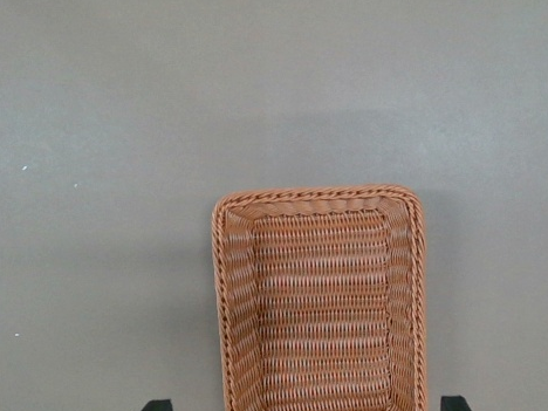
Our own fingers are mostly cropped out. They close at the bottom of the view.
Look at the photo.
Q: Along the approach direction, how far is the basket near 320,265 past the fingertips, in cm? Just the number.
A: 41.7
